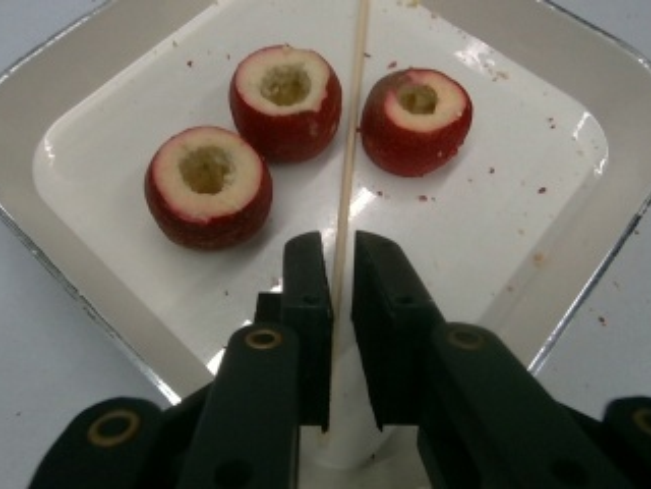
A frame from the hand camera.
check: width of the fruit slice at (x=208, y=182) < 0.04 meters?
Answer: Yes
Estimate the distance that separates the white tray at (x=511, y=225) and the fruit slice at (x=208, y=182). Answer in metres.
Answer: 0.083 meters
Give the depth of the fruit slice at (x=208, y=182) relative to the camera. Answer in metres.
Answer: 0.111 meters
